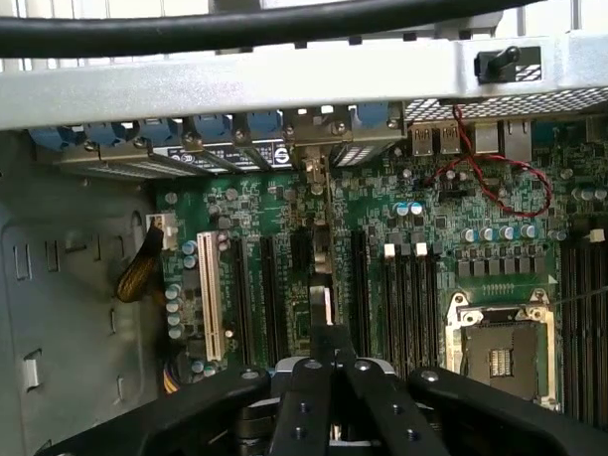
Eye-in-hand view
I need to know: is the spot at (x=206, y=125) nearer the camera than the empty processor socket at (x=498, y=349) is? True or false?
True
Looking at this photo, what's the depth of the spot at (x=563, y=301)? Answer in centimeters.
27.2 centimeters
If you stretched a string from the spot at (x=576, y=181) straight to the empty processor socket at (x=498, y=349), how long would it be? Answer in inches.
5.0 inches
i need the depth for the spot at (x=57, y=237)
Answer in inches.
6.7 inches
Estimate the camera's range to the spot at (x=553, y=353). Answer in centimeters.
27.4 centimeters
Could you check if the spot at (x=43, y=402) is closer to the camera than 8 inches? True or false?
True
